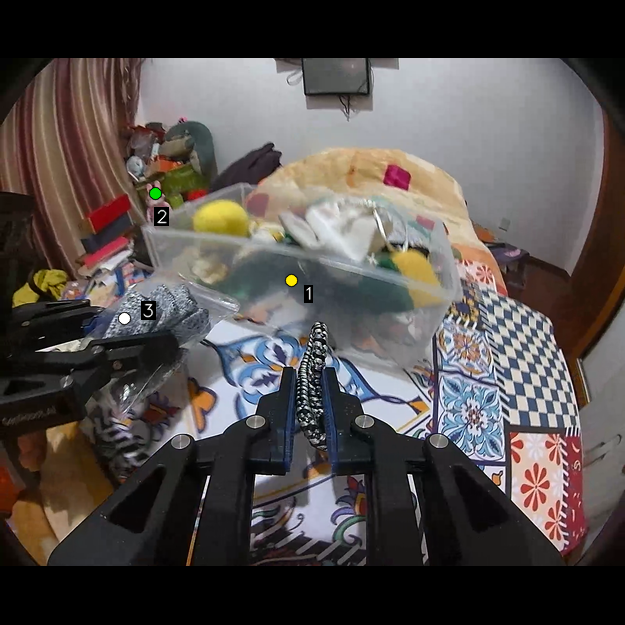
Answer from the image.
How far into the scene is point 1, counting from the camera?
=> 6.0 inches
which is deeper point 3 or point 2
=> point 2
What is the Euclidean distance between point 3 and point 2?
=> 45.9 inches
